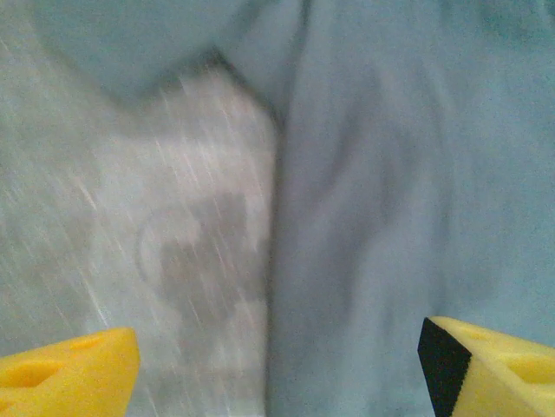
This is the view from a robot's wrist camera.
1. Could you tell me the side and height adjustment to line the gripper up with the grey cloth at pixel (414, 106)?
88 mm to the right, 36 mm up
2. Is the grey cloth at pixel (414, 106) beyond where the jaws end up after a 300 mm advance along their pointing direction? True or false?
false
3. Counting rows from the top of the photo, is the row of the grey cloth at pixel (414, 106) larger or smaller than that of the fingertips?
smaller
